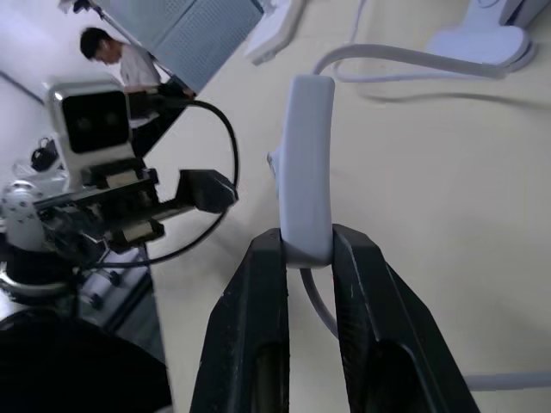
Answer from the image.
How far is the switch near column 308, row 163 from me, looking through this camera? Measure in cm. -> 9.5
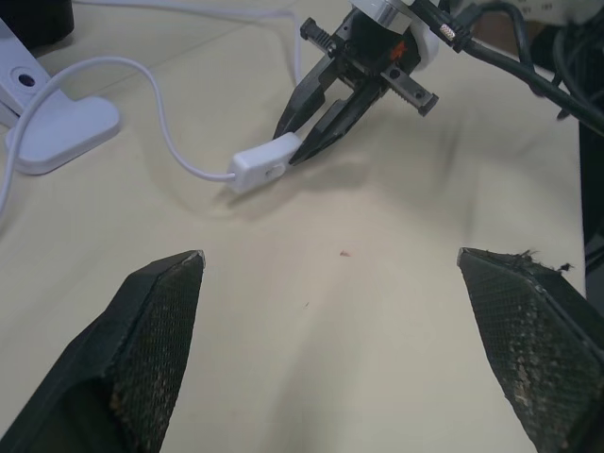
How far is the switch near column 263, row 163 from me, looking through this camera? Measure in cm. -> 22.8
